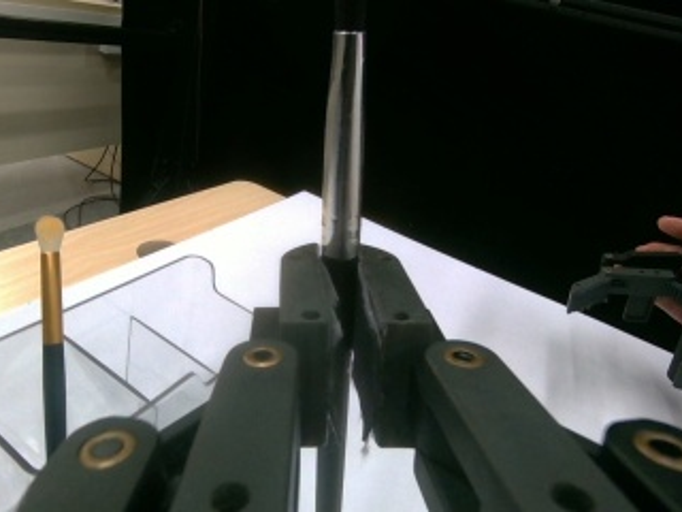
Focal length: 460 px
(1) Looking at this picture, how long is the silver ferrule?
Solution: Approx. 44 mm.
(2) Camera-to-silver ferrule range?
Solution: Approx. 91 mm.
